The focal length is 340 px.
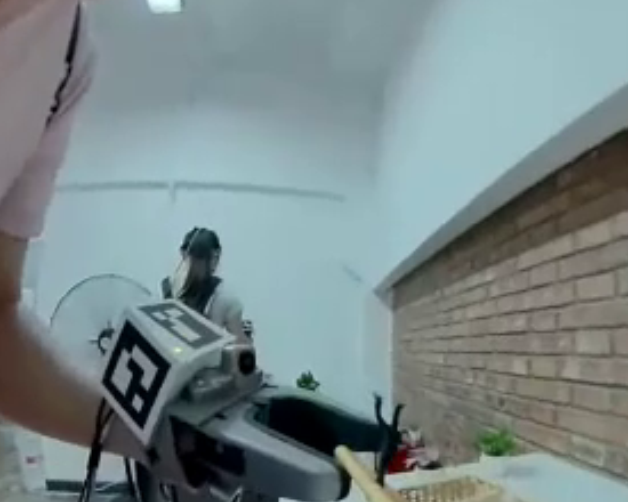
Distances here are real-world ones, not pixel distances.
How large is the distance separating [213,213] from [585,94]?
2453 mm

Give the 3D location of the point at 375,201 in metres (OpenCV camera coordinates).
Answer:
(0.412, -0.349, 2.512)

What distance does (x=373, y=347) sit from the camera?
90.08 inches

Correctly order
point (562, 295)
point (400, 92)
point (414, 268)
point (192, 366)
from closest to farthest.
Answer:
point (192, 366) < point (562, 295) < point (414, 268) < point (400, 92)

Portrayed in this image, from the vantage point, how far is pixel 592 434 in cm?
44.1

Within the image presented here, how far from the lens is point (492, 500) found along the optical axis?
268mm

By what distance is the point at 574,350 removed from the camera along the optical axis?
0.56m

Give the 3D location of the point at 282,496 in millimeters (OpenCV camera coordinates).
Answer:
(-29, 132, 174)

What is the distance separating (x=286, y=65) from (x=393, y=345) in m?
2.42

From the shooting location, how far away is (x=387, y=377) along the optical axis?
7.262 feet

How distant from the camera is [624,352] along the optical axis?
1.365 ft

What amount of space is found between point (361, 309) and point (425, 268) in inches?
32.11

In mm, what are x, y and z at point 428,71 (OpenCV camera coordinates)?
(467, -885, 1633)

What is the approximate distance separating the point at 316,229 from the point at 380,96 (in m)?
1.25

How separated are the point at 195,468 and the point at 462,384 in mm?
1110

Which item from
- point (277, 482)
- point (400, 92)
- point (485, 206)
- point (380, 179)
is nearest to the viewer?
point (277, 482)

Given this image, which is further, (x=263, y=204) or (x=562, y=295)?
(x=263, y=204)

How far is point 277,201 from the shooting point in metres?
2.68

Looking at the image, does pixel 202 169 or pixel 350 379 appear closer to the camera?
pixel 350 379

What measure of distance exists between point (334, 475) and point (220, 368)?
0.13 m

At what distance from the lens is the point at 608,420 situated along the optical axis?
0.41 metres

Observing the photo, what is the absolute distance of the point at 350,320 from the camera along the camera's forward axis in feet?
7.85

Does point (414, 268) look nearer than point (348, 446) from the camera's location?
No
